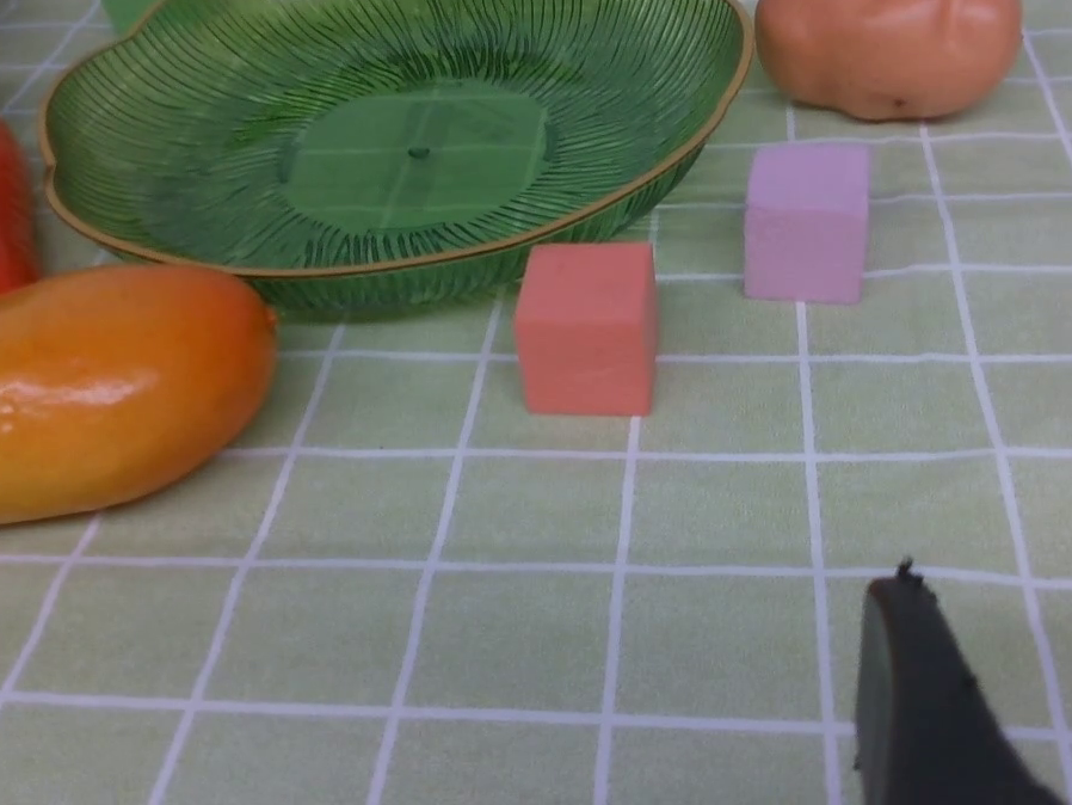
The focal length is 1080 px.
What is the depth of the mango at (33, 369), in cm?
27.4
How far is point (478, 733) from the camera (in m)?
0.239
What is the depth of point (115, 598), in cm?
27.5
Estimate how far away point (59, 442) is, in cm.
26.0
